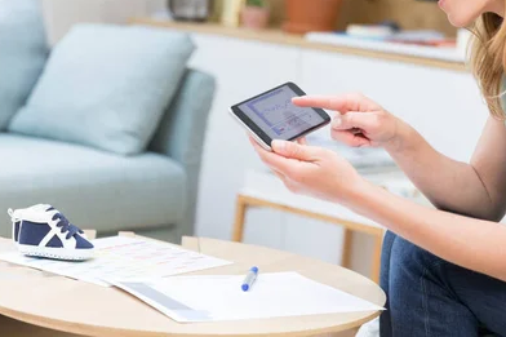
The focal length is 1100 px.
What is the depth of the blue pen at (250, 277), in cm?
155.2
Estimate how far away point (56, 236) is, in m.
1.597
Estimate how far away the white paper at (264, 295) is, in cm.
148.2
